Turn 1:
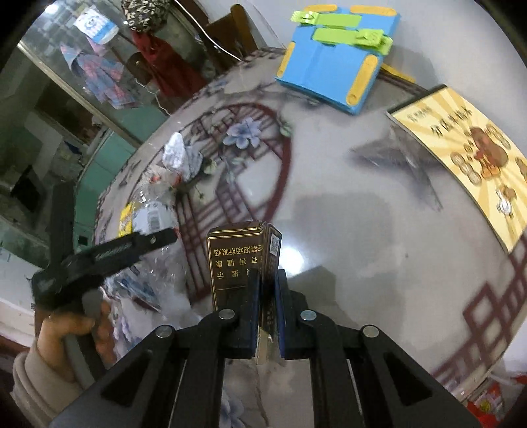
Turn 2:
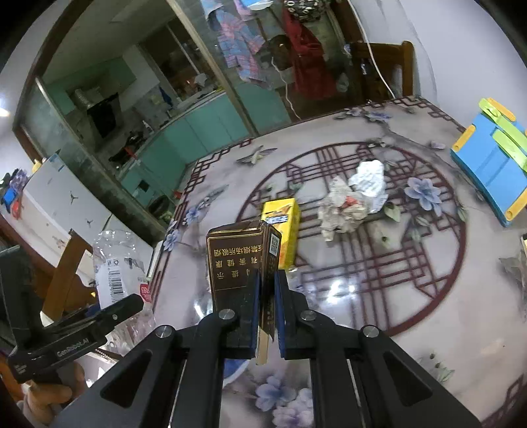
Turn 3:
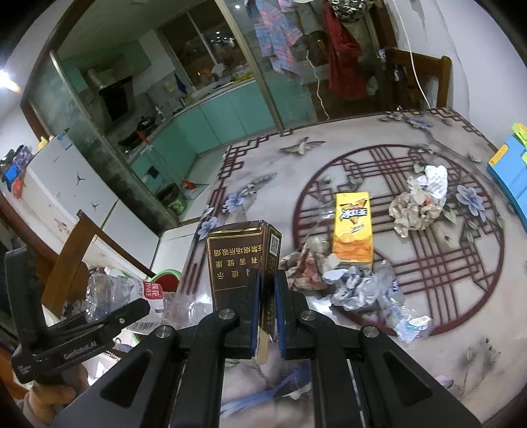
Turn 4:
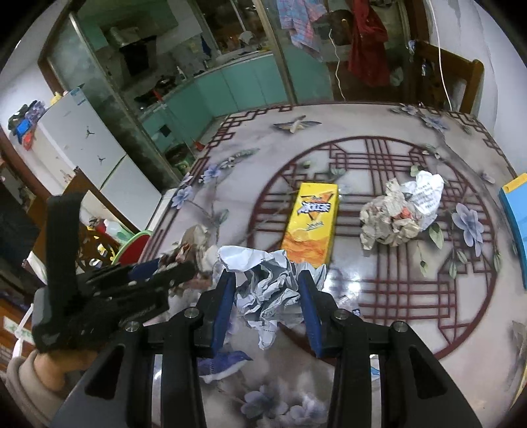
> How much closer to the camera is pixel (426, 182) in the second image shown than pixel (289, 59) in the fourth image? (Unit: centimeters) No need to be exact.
50
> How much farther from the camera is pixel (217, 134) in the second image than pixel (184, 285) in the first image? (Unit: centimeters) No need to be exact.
226
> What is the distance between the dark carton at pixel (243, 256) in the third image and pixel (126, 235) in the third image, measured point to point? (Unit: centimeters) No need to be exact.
178
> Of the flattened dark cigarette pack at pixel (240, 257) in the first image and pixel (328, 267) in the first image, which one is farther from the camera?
pixel (328, 267) in the first image
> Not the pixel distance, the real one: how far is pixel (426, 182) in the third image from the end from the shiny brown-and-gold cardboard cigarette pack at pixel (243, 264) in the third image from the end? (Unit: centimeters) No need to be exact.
36
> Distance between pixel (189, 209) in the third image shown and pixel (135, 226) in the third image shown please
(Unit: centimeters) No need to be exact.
58
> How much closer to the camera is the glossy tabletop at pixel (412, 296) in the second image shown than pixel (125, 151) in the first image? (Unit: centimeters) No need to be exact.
187
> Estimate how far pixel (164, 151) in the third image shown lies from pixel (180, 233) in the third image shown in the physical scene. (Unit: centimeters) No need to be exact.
107
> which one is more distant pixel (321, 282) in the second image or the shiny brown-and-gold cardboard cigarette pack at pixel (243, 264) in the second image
pixel (321, 282) in the second image
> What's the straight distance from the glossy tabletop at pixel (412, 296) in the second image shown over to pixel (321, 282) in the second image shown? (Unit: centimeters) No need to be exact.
13
